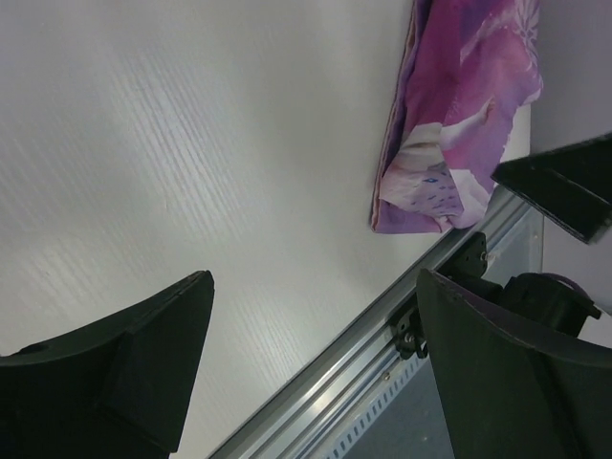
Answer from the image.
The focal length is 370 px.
Estimate the distance from the camera to pixel <525, 244>. -> Approximately 64.3 centimeters
I'd like the distance from the camera to pixel <48, 59>. -> Approximately 17.5 centimeters
Need the closer of pixel <238, 261> and pixel <102, 425> to the camera. -> Pixel <102, 425>
Tell me the distance from the viewpoint to pixel <415, 18>. -> Approximately 32.7 centimeters
